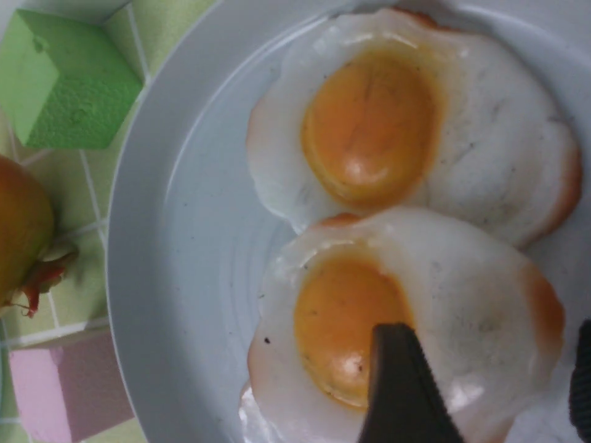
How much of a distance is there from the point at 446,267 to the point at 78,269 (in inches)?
6.74

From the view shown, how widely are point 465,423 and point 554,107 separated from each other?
0.241 feet

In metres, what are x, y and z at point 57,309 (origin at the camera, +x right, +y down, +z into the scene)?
(-0.110, 0.041, 0.255)

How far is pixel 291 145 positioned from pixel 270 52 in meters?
0.03

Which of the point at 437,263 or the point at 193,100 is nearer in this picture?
the point at 437,263

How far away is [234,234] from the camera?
18.7cm

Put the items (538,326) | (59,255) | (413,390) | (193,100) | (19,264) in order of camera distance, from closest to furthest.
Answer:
(413,390)
(538,326)
(193,100)
(19,264)
(59,255)

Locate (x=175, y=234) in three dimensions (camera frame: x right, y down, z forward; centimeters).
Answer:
(-4.4, 0.5, 20.1)

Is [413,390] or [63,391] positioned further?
[63,391]

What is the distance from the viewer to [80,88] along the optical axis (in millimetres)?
191

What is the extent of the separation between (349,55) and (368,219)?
4.4cm

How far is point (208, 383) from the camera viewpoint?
0.652 ft

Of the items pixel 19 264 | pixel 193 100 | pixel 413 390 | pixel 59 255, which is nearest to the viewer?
pixel 413 390

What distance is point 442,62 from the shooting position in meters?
0.14

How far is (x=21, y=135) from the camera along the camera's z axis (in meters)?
0.20

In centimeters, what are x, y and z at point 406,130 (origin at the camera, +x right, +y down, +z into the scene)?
(2.8, -2.3, 14.3)

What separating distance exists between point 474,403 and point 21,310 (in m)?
0.23

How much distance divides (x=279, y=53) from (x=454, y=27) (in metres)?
0.05

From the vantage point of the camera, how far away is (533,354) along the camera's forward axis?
0.12 metres

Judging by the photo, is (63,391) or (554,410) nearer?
(554,410)

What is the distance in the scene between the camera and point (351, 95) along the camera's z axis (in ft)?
0.49

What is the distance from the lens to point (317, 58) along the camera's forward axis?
0.16 m

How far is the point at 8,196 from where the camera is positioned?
20.9cm
